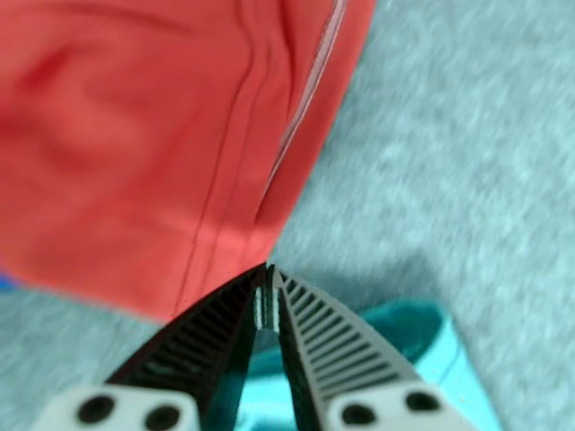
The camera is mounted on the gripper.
<question>Tell me by how much point (x=227, y=305) is farther from the camera than point (x=324, y=388).</question>
<answer>2.8 cm</answer>
<question>Tell me by how much point (x=368, y=268) is farther from the camera than point (x=232, y=330).</question>
<answer>5.7 cm</answer>
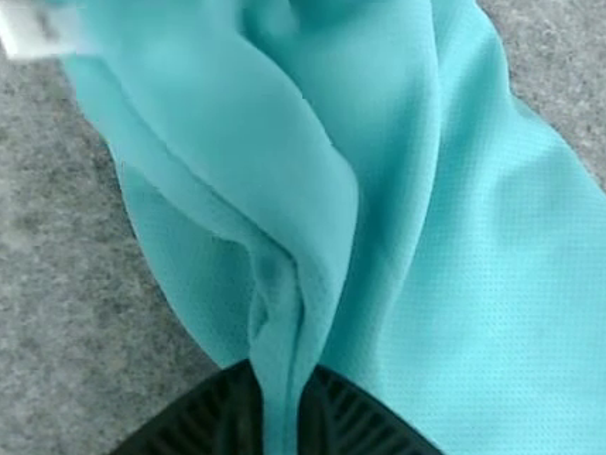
<question>Tell me by how much point (x=4, y=102) is farther from the camera than point (x=305, y=184).</question>
<answer>2.9 cm</answer>
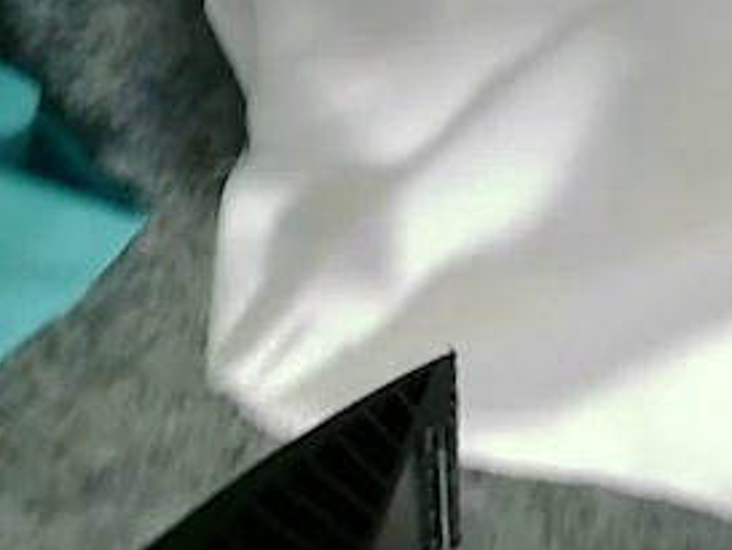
<question>Tell me by how much point (x=38, y=529) is farther from the camera than point (x=567, y=63).</question>
<answer>6.3 cm</answer>
